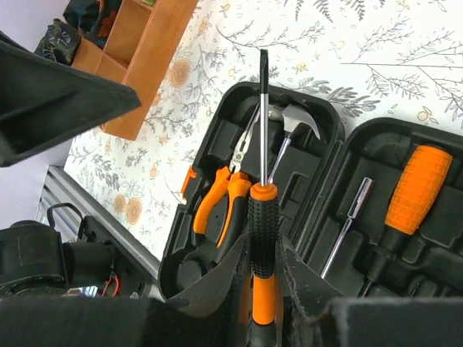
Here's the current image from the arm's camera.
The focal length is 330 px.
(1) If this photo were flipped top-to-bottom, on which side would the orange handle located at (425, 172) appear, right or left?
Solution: right
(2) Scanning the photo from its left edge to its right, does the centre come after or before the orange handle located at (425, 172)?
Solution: before
